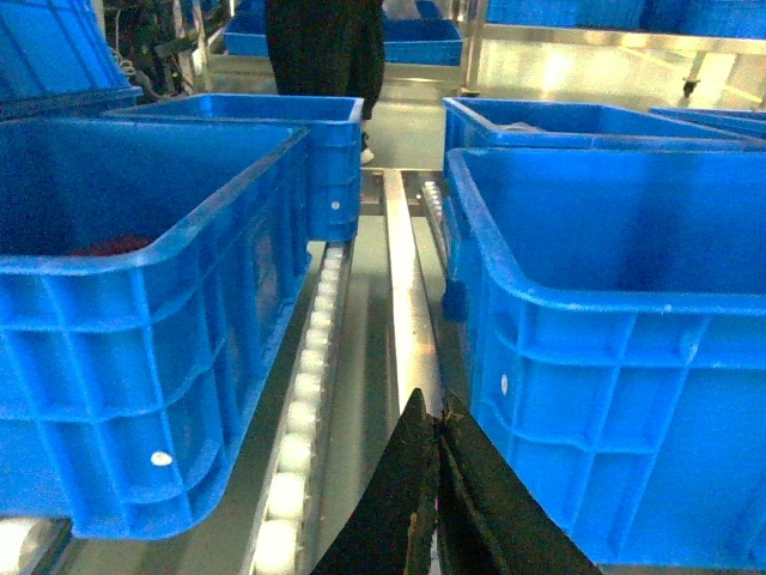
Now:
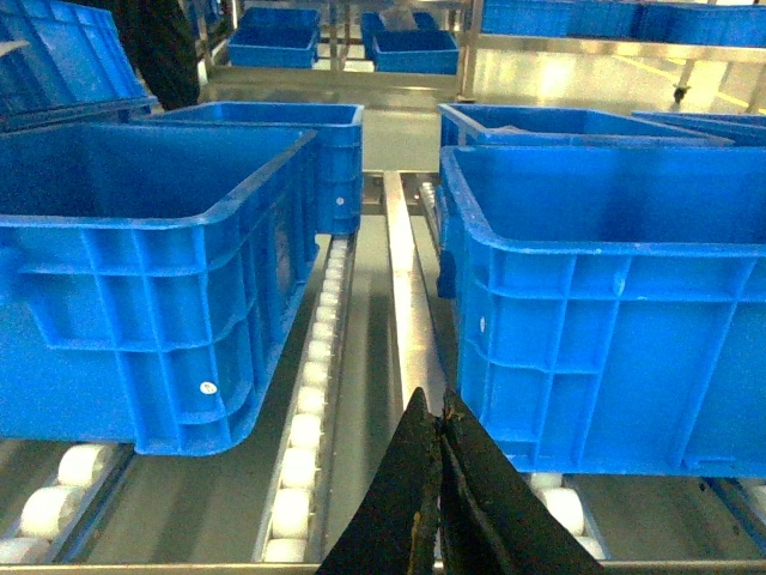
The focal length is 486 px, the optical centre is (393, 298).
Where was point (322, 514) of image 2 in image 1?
out of view
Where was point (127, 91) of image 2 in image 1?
[107, 81]
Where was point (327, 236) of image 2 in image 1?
[321, 243]
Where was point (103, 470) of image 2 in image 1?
[36, 550]
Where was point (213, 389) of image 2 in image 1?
[168, 460]
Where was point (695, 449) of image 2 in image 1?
out of view
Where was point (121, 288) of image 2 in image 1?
[39, 343]
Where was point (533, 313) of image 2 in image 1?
[573, 381]
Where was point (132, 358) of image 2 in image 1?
[60, 427]
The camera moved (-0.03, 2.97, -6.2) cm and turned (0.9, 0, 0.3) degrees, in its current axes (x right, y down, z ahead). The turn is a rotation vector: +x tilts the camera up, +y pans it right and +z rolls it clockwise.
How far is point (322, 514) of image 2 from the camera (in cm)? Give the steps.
In image 1: out of view, so can't triangulate
Depth ≈ 32.0 cm
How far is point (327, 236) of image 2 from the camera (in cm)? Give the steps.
In image 1: (321, 243)
Lens distortion: small
Without the rotation = (321, 243) rotated by (-0.9, 0, -0.3) degrees = (321, 251)
Disparity in y = 251 − 236 = 15 px
Pixels from centre = 251 − 298 = -47 px
Depth = (focal length × move down − pixels from centre × move ahead) / disparity = (486 × 2.97 − (-47) × (-6.2)) / 15 = (1443.42 − 291.4) / 15 = 1152.02 / 15 = 76.8 cm
